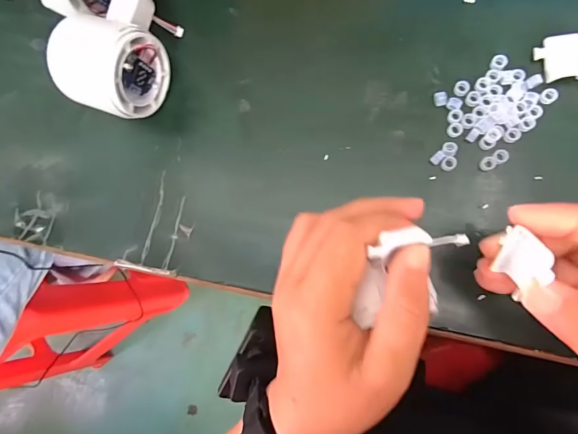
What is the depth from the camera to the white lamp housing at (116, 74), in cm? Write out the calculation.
Edge pixels: (46, 65), (170, 65)
Real span parallel to the image plane: about 8.5 cm
Apparent span = 170 - 46 = 124 px
Focal length: about 370 px
Distance = focal length * real span / apparent span = 370 * 8.5 / 124 = 25.4 cm
